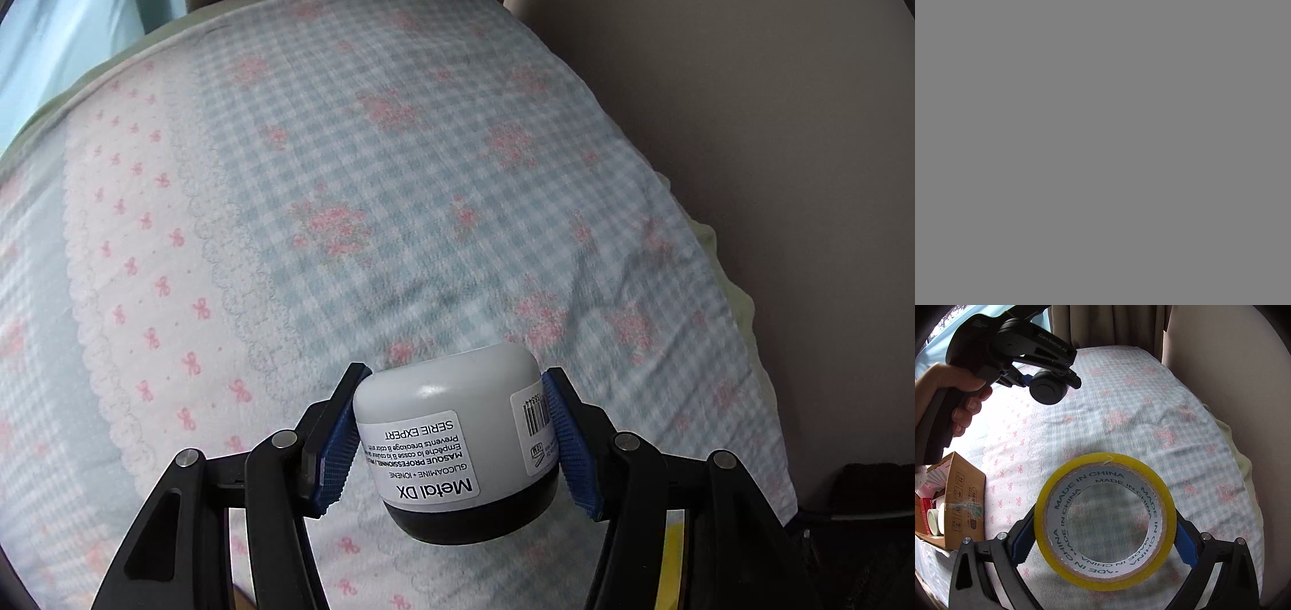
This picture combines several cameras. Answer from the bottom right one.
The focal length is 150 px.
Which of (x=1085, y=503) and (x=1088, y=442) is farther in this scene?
(x=1088, y=442)

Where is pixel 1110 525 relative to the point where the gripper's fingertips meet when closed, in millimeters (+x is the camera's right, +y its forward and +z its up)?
(9, 51, -43)

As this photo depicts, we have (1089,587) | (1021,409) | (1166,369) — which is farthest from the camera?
(1166,369)

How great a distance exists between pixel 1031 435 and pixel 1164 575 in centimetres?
33.1

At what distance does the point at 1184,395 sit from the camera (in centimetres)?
29.7

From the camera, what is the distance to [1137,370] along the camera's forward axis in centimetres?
36.1

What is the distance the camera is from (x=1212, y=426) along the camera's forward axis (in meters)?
0.247

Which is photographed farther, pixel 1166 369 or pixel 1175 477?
pixel 1166 369

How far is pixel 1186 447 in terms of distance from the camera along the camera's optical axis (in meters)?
0.229

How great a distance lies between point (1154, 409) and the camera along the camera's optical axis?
0.901 ft

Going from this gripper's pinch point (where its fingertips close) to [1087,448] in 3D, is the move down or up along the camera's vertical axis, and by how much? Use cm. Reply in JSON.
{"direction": "up", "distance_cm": 6.3}

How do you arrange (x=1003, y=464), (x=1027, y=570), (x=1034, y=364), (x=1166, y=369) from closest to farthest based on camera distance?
(x=1034, y=364)
(x=1027, y=570)
(x=1003, y=464)
(x=1166, y=369)

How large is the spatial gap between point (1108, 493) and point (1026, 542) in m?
0.136

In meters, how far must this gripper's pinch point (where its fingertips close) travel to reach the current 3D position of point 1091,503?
0.071

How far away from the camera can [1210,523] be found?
16.5 cm

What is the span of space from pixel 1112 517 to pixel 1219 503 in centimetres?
18.2

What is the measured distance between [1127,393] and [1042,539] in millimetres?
327

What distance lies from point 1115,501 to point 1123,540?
0.055 metres

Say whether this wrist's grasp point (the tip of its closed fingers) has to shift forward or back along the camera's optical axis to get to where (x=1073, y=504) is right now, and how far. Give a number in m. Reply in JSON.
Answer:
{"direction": "forward", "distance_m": 0.067}

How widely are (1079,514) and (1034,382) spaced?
185 millimetres

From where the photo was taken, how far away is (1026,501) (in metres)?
0.200

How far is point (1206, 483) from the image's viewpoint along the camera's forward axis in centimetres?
19.6

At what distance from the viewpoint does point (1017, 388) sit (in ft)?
1.216

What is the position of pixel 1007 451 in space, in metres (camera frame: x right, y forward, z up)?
(-0.195, 0.248, 0.027)

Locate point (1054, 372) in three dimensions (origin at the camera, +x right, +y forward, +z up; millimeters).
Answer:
(-57, 136, 107)

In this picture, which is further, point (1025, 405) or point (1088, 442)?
point (1025, 405)

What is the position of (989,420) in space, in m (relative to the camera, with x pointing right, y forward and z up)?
(-0.329, 0.308, 0.127)
